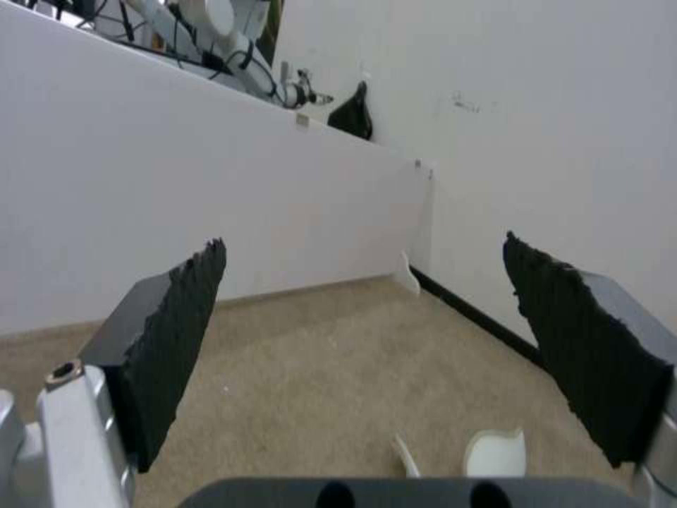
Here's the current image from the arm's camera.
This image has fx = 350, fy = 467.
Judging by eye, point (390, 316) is 1.24m from the camera.
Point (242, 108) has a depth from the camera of 0.77m.
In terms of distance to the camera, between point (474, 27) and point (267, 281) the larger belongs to point (474, 27).
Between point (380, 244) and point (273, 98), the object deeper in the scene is point (380, 244).
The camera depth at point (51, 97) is 0.53m.
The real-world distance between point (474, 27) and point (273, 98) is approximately 0.92m.
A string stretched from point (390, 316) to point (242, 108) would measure 0.74m.
